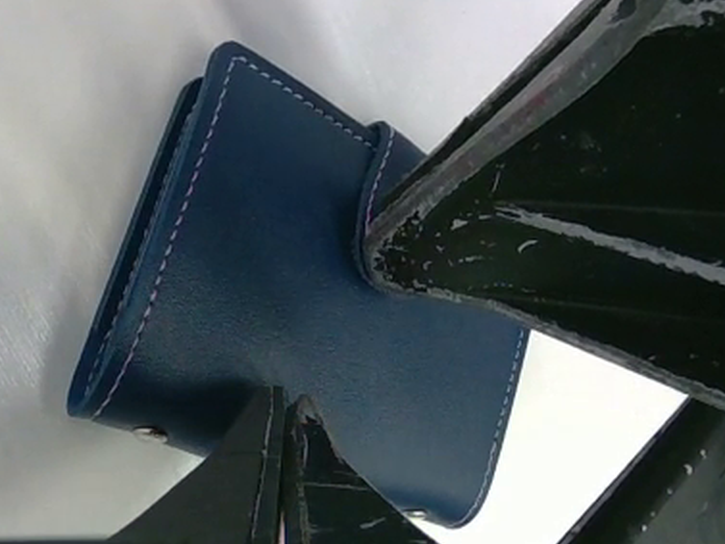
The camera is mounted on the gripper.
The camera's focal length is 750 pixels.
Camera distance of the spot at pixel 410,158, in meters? The depth is 0.176 meters.
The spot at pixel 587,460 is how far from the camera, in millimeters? Somewhere near 243 millimeters.
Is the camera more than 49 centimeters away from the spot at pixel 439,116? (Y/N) N
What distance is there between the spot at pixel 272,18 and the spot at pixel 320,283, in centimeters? The distance is about 6.1 centimeters.
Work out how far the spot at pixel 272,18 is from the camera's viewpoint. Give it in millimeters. It's roughly 170 millimeters from the lens.
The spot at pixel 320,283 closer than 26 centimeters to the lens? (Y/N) Y
